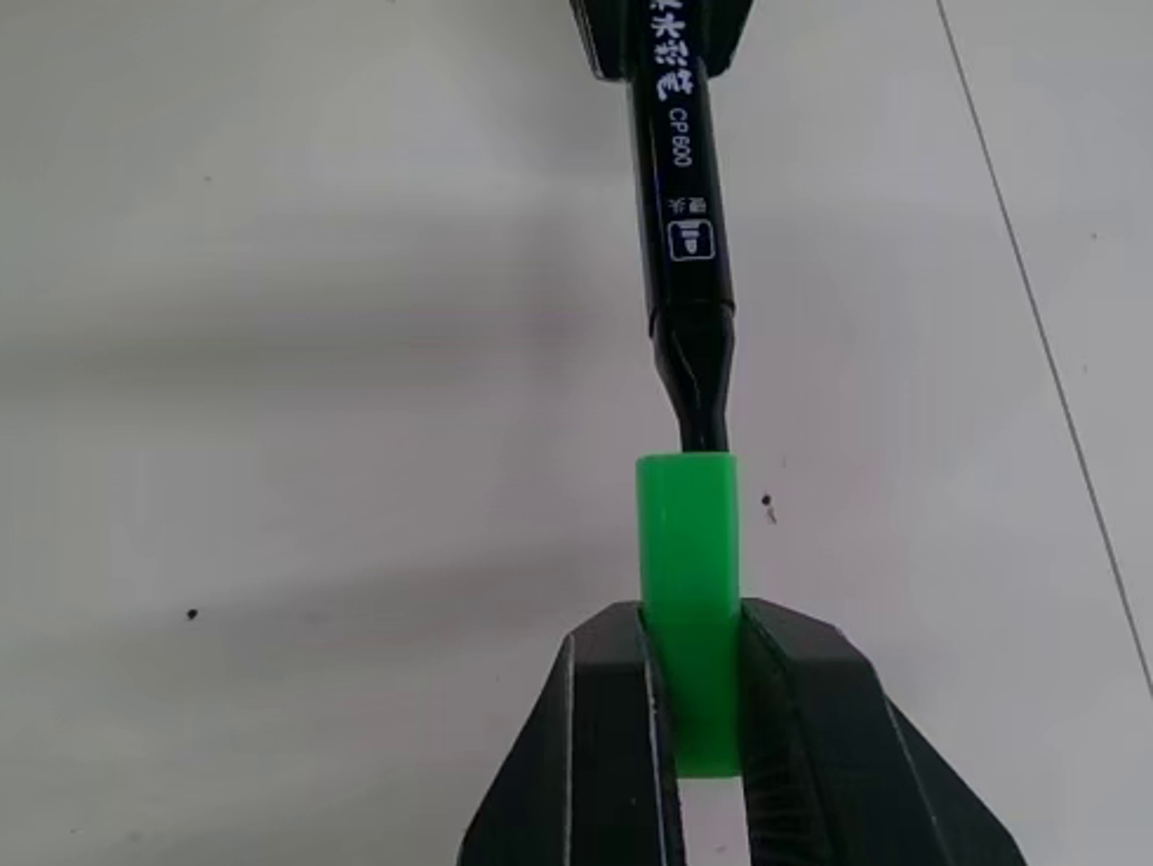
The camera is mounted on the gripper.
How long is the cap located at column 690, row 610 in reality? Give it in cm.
3.3cm

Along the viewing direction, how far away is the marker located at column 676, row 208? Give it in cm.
12.1cm

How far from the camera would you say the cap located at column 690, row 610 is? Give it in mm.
95mm

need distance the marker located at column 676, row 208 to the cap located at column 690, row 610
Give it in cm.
5.8cm

